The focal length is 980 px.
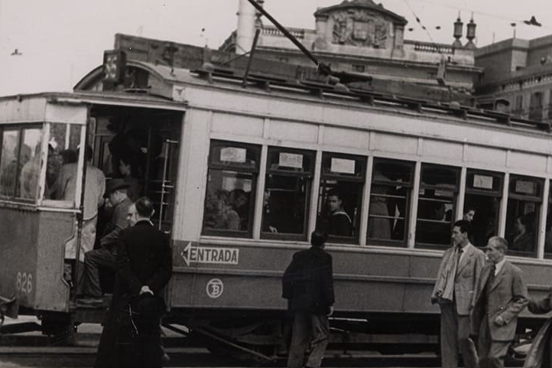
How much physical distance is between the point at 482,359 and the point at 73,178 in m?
4.71

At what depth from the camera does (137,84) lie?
38.2 ft

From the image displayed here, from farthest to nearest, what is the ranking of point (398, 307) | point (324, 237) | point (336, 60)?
point (336, 60), point (398, 307), point (324, 237)

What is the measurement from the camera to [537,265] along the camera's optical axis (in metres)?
13.7

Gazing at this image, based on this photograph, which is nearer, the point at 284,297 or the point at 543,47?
the point at 284,297

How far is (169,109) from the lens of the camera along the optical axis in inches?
425

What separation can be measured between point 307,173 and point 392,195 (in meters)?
1.31

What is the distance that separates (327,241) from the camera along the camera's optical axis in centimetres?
1199

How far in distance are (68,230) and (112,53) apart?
2.58m

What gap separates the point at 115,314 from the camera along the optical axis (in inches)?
363

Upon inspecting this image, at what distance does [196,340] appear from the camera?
11.9m

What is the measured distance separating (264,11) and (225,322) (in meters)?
3.64

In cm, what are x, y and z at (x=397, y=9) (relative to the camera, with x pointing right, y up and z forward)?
(250, 358, 2025)

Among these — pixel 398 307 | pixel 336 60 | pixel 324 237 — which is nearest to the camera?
pixel 324 237

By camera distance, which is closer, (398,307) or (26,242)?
(26,242)

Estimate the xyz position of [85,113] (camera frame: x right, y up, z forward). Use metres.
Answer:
(-2.00, 0.74, 10.40)

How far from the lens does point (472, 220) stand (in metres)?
13.0

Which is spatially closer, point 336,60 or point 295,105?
point 295,105

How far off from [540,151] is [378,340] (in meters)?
3.68

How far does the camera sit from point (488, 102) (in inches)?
637

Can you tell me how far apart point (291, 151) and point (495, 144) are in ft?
10.6

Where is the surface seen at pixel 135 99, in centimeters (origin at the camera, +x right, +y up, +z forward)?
(-150, 91, 1061)

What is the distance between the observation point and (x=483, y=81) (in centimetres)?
3818
